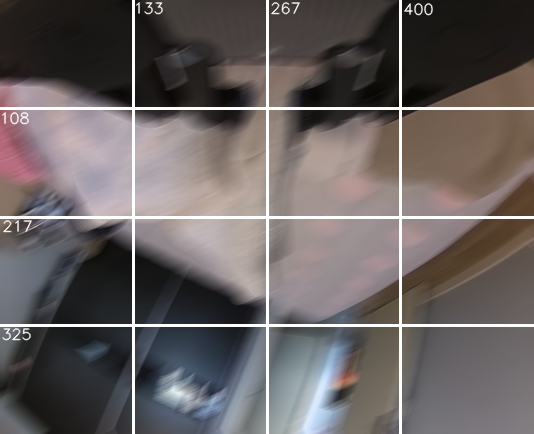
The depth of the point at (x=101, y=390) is 158cm.
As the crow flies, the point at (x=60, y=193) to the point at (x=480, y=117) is 167cm.
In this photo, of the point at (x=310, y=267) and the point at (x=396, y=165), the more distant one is the point at (x=310, y=267).
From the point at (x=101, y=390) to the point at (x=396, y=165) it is 236cm.
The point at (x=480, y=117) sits 22cm from the camera.
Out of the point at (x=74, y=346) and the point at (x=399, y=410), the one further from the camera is the point at (x=74, y=346).
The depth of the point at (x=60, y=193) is 122cm.
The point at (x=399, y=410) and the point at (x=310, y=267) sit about 116cm from each other.
